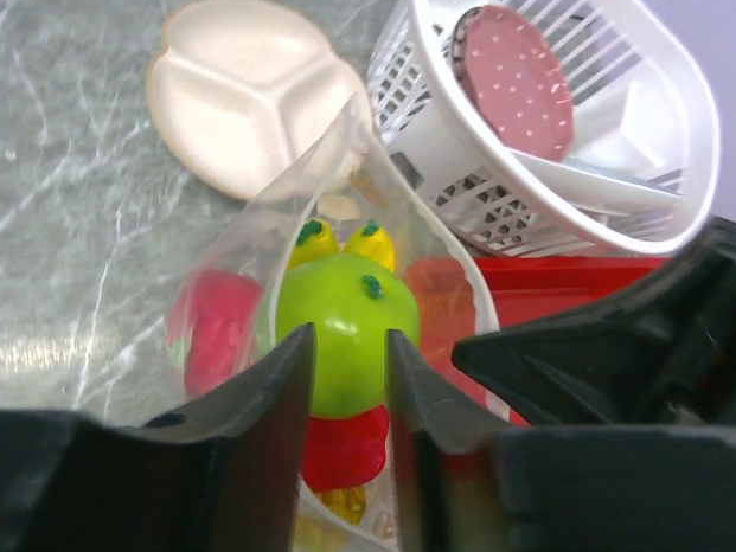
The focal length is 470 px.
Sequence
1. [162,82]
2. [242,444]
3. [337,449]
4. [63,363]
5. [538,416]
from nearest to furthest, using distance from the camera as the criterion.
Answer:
[242,444] → [538,416] → [337,449] → [63,363] → [162,82]

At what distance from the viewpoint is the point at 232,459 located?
6.0 cm

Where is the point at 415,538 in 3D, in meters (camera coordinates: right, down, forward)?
(0.007, 0.039, 0.067)

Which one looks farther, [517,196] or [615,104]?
[615,104]

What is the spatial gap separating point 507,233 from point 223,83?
308 millimetres

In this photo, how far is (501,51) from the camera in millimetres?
547

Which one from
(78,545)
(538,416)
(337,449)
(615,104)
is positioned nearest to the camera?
(78,545)

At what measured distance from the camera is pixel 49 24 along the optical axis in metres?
0.40

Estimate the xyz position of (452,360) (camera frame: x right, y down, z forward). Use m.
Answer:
(0.040, 0.041, 0.222)

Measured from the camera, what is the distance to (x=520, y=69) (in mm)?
563

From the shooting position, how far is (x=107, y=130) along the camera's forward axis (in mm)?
395

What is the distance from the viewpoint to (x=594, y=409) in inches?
7.10

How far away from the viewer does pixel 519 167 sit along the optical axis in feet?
1.22

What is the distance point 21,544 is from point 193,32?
473 millimetres

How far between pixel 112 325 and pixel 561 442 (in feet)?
1.29

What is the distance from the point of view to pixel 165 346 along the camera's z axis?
0.38m

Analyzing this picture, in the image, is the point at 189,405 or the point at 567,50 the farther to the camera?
the point at 567,50

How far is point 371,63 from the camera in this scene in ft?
1.67

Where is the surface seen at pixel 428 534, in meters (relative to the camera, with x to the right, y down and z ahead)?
(0.008, 0.034, 0.061)

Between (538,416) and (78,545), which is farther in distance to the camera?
(538,416)

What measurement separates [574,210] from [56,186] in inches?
16.68

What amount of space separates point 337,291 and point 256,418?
0.14 metres

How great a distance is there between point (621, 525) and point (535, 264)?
0.47m
